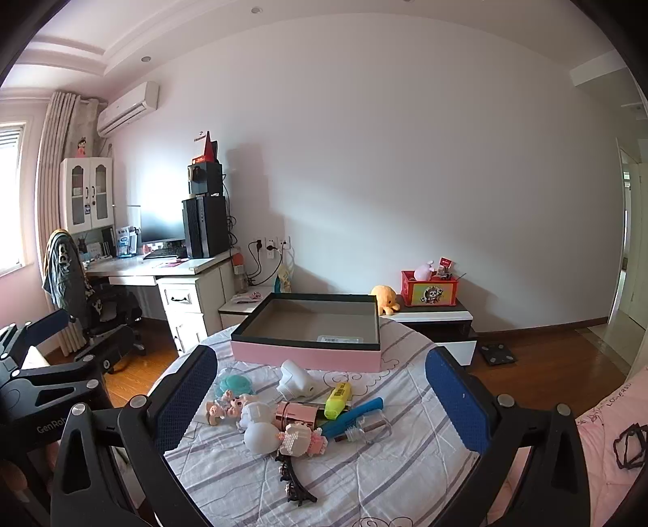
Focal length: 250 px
the black hair clip seen at <296, 485>–the red toy box seen at <429, 292> distance: 134 centimetres
the yellow highlighter seen at <338, 399>–the white thermometer gun seen at <294, 381> distance: 8 centimetres
the spot at <263, 194>–the spot at <358, 228> distance: 65 centimetres
the spot at <139, 359>–the spot at <307, 72> distance: 243 centimetres
the spot at <403, 254>–the spot at <359, 367> distance: 124 centimetres
